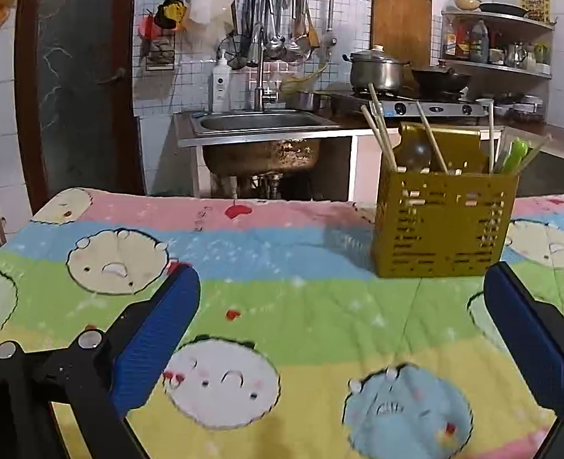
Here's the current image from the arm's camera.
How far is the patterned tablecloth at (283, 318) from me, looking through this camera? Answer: approx. 0.33 m
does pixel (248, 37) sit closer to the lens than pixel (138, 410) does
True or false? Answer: false
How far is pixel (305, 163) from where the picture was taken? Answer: approx. 1.28 m
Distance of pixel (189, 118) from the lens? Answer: approx. 1.36 m
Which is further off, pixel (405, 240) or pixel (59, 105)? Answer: pixel (59, 105)
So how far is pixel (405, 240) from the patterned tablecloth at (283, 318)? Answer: approx. 0.16 m
